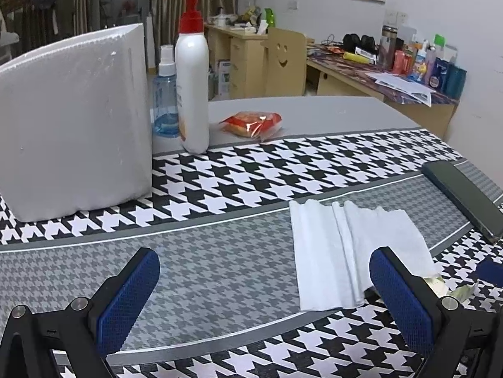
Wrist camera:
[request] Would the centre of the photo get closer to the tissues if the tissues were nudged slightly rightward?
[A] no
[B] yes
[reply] [A]
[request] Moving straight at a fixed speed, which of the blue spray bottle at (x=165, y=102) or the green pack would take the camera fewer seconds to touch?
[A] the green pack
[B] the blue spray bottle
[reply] [A]
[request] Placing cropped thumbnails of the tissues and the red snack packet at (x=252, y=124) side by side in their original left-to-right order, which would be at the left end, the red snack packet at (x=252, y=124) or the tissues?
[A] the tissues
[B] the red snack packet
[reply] [B]
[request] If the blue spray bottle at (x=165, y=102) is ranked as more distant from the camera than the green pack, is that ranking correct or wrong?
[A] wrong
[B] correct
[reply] [B]
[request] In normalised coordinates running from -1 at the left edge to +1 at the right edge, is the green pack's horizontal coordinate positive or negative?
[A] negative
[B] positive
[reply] [B]
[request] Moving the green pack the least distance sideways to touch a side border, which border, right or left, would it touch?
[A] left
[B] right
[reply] [B]
